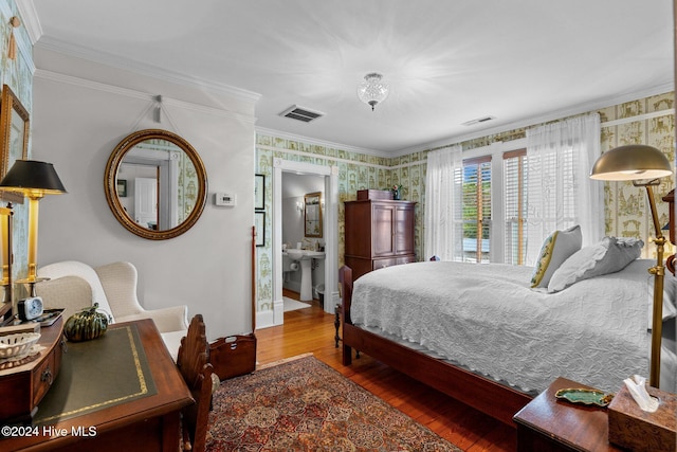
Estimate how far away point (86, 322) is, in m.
1.473
